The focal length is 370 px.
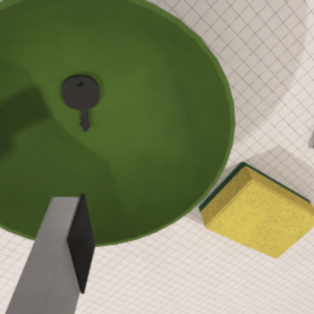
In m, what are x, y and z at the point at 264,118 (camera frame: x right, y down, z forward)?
(0.087, -0.032, 0.294)

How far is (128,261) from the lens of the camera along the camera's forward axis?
0.371 m

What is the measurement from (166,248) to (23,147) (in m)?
0.177

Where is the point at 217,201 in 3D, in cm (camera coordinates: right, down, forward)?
(5.4, 3.8, 31.9)

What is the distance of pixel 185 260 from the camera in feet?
1.256

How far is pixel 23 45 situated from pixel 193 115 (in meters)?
0.116

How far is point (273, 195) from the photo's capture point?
1.004ft

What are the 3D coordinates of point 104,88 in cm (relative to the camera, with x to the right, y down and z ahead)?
(-3.7, -4.8, 25.7)

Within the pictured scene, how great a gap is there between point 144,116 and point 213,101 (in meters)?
0.062

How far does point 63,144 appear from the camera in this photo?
0.278m

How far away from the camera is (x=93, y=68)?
24.8 cm

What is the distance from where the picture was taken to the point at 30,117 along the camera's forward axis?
10.27 inches

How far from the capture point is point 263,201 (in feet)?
1.011

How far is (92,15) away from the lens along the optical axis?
8.32 inches

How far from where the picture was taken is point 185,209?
264 mm

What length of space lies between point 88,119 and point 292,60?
156mm
